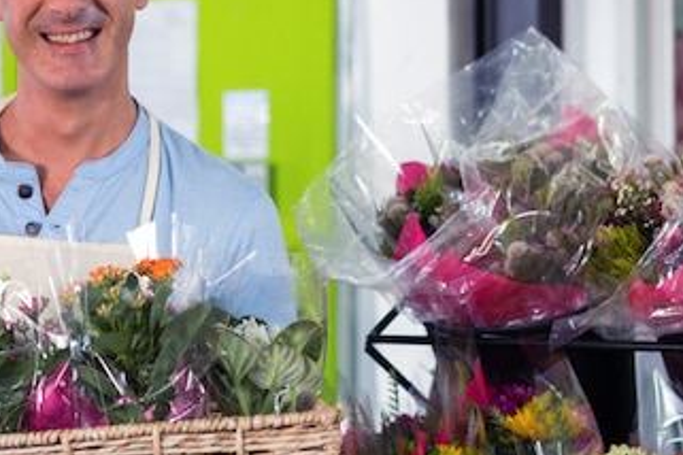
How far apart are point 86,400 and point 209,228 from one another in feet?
1.28

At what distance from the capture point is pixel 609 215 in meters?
2.32

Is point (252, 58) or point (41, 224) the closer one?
point (41, 224)

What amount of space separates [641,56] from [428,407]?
1735mm

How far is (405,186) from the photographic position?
96.1 inches

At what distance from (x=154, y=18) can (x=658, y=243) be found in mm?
3669

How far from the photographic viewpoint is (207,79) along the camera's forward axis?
561 centimetres

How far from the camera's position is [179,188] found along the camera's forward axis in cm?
210

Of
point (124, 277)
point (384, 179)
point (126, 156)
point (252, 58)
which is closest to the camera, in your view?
point (124, 277)

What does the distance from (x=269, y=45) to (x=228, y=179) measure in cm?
340

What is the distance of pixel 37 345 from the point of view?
1.75 meters

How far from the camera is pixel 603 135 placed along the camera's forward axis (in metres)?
2.45

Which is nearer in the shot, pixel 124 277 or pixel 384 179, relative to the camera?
pixel 124 277

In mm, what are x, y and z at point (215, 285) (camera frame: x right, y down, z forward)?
(-130, 61, 1858)

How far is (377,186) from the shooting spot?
250 cm

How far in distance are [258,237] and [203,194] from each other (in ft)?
0.27

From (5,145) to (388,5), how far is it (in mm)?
1863

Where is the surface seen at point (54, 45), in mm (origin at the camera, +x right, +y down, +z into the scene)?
(-317, -201, 1971)

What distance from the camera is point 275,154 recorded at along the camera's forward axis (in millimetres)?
5482

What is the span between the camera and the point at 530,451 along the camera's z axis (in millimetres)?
2208

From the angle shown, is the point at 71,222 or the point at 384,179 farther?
the point at 384,179

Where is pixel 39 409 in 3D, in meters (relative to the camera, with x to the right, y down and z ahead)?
(-0.29, 0.17, 1.72)

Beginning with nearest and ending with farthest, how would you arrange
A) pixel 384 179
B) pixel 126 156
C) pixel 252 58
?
pixel 126 156, pixel 384 179, pixel 252 58
